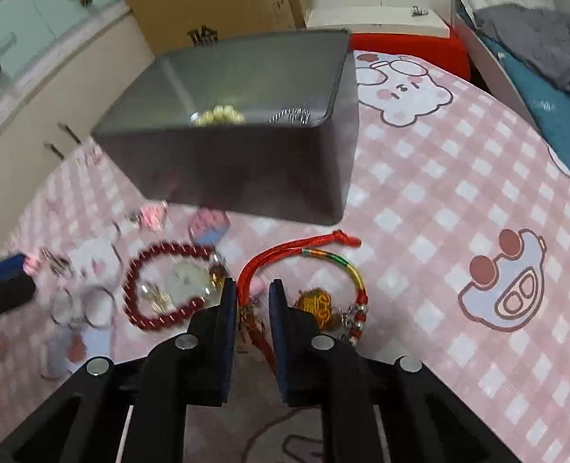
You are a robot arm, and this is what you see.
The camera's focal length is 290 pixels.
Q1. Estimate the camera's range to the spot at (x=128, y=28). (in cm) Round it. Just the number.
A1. 66

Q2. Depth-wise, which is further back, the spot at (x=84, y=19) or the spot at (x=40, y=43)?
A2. spot at (x=84, y=19)

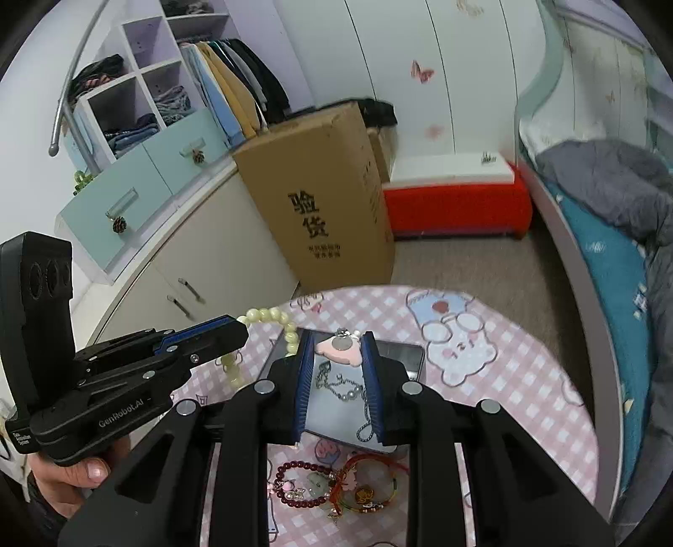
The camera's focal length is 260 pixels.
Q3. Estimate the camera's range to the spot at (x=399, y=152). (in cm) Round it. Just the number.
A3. 135

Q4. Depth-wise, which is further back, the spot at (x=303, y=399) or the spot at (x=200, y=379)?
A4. spot at (x=200, y=379)

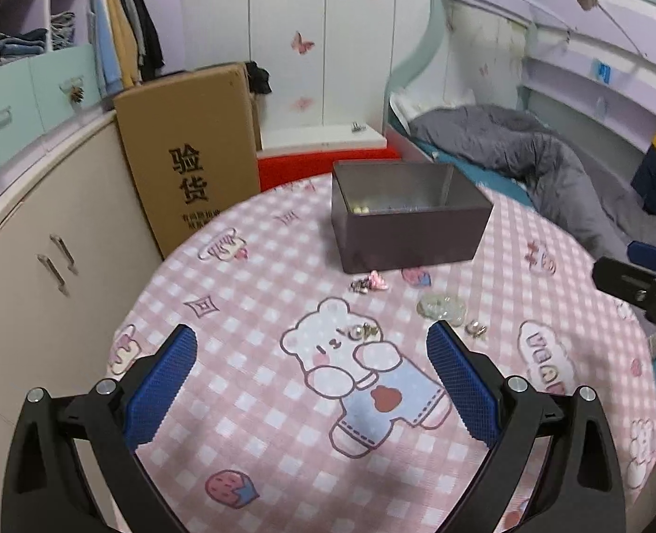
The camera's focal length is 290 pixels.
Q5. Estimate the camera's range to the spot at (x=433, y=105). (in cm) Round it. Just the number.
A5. 143

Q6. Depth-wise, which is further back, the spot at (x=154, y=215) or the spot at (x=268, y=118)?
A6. spot at (x=268, y=118)

